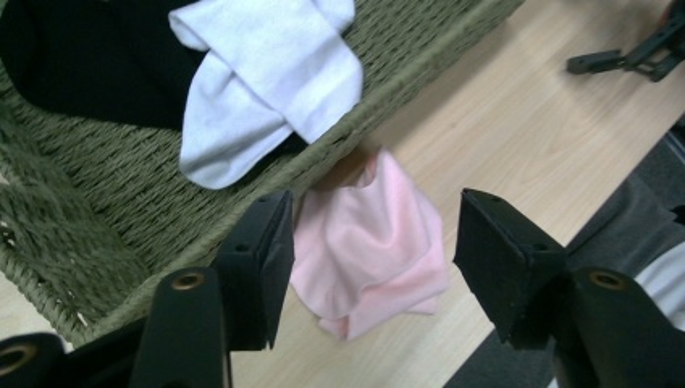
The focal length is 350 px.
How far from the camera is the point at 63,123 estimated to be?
0.242 m

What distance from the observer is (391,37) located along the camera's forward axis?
0.299 metres

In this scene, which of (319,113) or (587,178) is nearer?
(319,113)

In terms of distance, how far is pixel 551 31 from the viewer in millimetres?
339

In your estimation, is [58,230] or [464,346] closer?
[58,230]

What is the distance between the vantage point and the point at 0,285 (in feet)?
0.753

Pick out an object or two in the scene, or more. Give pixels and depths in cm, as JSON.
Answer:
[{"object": "pink cloth", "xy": [372, 243], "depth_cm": 25.2}, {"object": "black garment", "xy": [89, 57], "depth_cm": 24.0}]

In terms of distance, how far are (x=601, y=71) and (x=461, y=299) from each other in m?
0.244

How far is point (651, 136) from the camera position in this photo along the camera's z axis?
1.146ft

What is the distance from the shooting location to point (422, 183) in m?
0.296

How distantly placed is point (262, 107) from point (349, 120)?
0.108 metres

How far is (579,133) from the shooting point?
1.091 feet

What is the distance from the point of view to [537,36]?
335mm

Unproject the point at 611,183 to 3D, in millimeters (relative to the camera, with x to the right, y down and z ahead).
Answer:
(258, -10, 334)

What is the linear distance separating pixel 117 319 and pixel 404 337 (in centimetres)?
21.0

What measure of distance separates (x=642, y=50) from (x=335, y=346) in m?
0.351

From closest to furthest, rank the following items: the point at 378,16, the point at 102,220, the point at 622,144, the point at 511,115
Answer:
the point at 102,220, the point at 378,16, the point at 511,115, the point at 622,144

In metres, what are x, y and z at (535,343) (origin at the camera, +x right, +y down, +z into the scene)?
(0.042, 0.032, 0.075)
